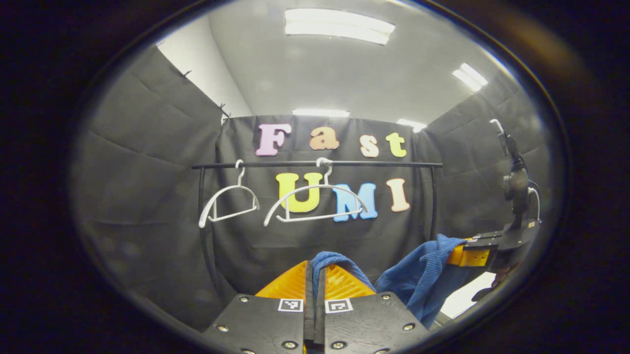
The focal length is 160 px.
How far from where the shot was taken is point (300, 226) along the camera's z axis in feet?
3.216

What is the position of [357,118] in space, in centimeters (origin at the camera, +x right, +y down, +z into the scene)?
(39.6, -62.5, 131.6)

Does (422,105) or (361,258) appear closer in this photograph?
(361,258)

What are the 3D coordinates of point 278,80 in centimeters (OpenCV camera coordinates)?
(-59.5, -185.6, 209.1)

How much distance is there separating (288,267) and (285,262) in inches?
1.78

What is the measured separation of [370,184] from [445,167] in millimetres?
757

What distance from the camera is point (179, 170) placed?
72.0 cm

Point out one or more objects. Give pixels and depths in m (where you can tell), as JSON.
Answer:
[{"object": "blue garment", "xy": [418, 280]}, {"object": "thin black clothes rail", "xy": [313, 163], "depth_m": 0.496}]

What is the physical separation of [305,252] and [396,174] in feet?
3.017

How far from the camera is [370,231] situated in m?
0.983

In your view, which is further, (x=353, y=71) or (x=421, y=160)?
(x=353, y=71)

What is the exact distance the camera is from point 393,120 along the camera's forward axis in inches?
104.12

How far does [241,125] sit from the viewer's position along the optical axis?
127.1 cm

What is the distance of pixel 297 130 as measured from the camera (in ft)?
4.260

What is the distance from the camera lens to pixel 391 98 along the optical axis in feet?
6.896

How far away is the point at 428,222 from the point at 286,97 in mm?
2963

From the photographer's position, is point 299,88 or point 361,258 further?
point 299,88

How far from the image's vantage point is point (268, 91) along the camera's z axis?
7.717 feet
